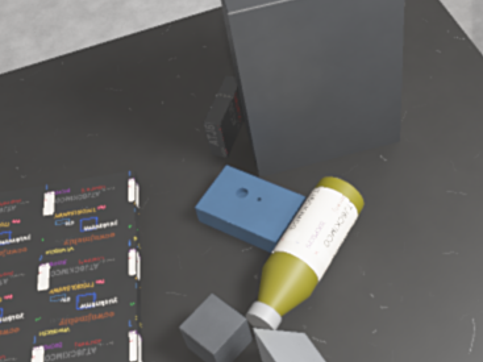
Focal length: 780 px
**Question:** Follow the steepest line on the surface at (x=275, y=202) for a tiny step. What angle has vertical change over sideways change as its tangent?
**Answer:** 0 degrees

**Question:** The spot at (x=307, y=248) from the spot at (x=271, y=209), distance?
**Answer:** 8 centimetres

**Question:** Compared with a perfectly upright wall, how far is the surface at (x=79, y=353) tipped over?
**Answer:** 90 degrees

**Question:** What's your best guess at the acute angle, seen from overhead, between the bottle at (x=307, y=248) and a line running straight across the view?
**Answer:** 58 degrees

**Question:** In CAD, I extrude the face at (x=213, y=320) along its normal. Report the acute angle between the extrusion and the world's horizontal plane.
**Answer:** 90 degrees

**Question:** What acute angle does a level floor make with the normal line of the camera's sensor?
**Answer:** 52 degrees

